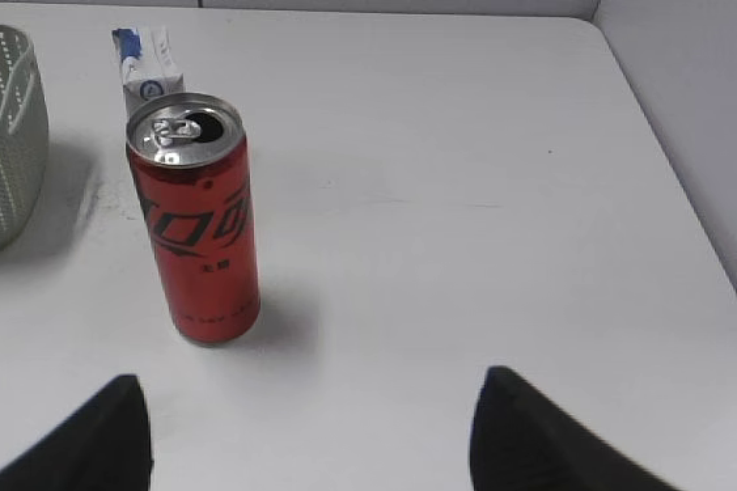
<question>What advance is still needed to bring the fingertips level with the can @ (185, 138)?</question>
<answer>~191 mm</answer>
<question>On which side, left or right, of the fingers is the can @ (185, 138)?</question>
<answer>left</answer>
